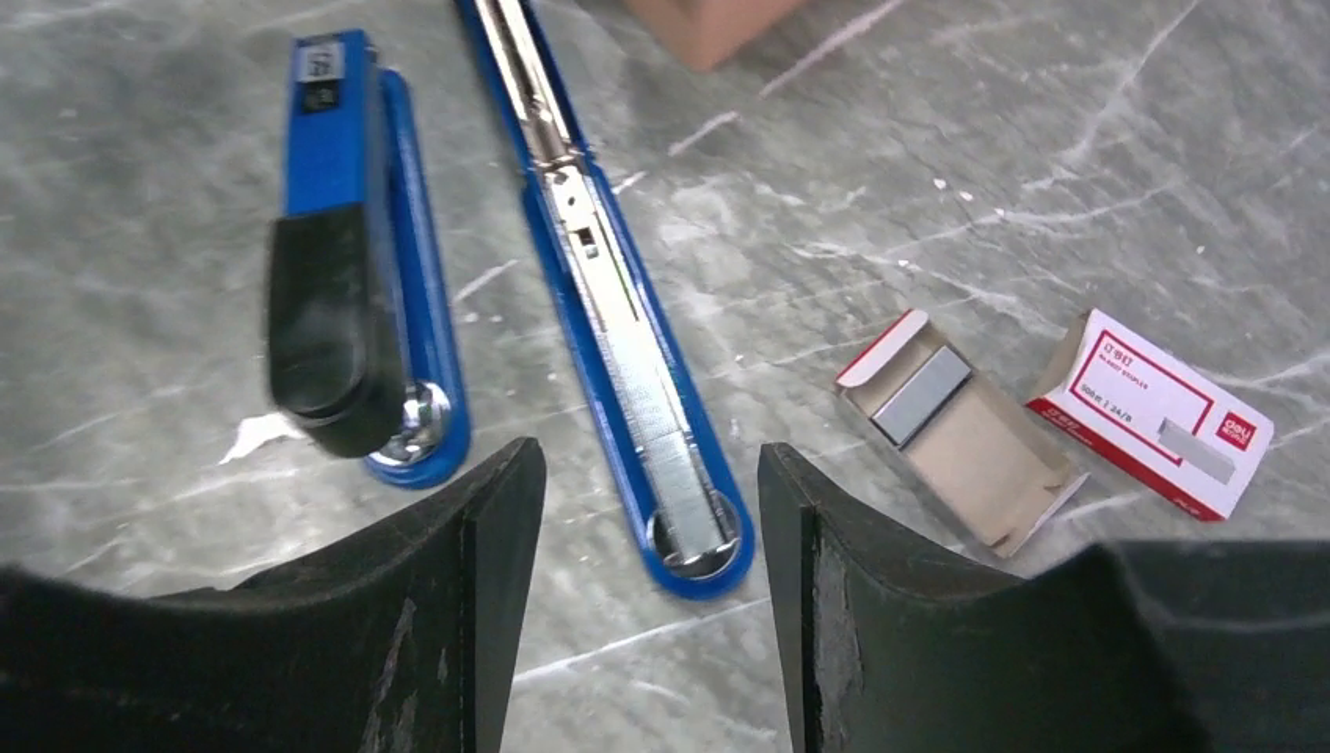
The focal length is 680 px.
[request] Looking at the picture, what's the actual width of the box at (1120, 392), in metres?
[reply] 0.041 m
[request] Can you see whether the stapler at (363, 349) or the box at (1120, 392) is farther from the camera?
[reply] The box
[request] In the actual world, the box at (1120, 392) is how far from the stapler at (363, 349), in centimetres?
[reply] 23.1 cm
